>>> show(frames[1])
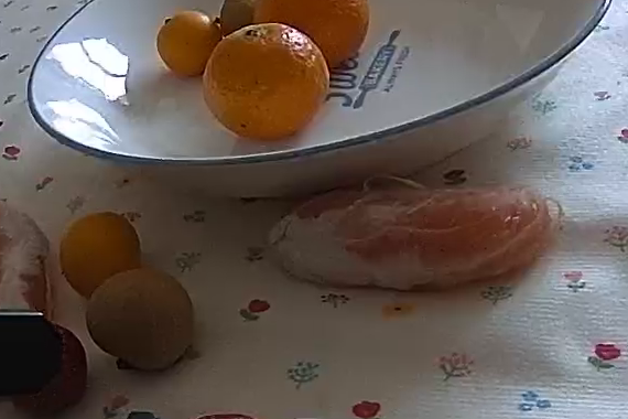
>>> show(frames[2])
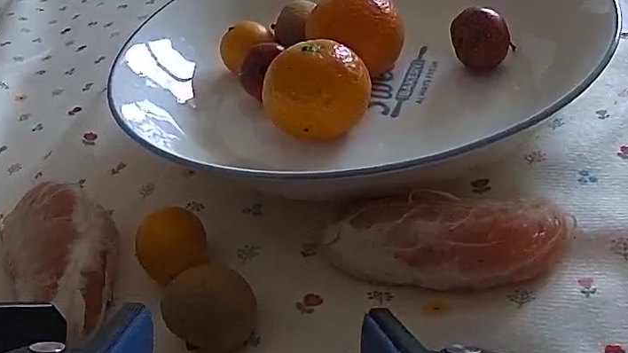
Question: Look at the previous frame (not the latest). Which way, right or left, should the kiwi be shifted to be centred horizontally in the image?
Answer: right

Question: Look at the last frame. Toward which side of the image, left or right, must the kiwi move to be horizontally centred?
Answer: right

